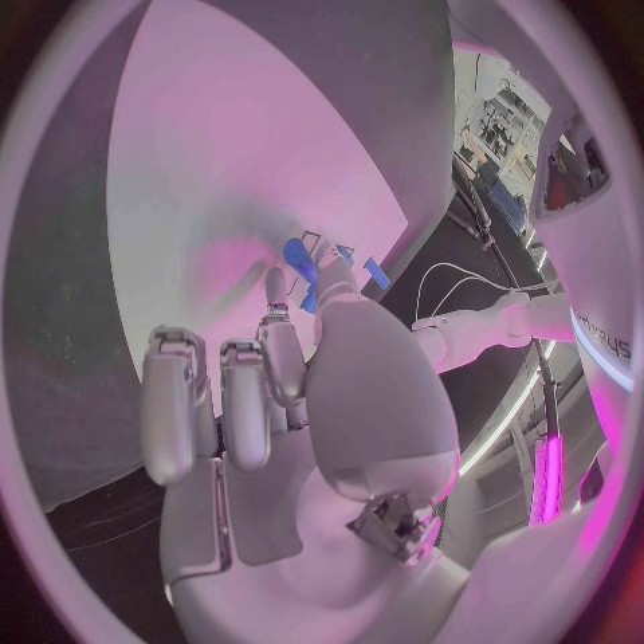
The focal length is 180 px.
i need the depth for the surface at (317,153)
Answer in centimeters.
9.7 cm.

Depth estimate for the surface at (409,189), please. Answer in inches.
8.7 in.

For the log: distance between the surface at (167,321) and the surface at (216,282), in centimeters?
4.1 cm.

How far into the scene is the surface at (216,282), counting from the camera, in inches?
4.4 in.

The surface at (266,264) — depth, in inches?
5.4 in.

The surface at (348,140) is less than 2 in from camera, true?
No.

